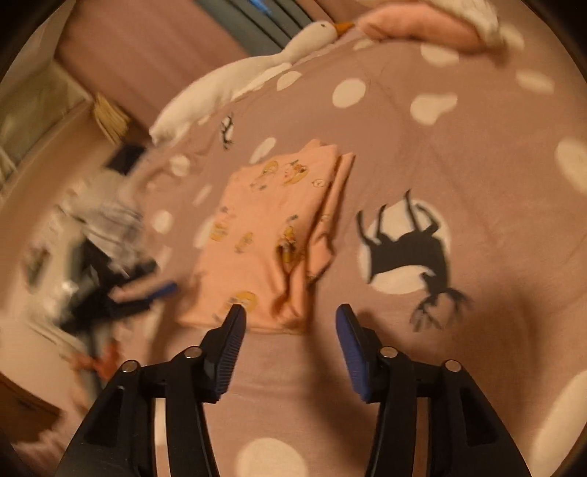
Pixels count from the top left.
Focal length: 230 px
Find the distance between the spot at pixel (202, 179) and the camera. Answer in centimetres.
55.9 centimetres
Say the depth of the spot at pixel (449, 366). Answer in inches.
2.4 inches
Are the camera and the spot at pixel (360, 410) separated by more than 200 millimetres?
no
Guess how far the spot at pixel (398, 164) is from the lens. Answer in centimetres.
17.5 centimetres
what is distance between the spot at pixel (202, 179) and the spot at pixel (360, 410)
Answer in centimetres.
61.1 centimetres
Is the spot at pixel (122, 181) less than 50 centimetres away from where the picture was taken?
no
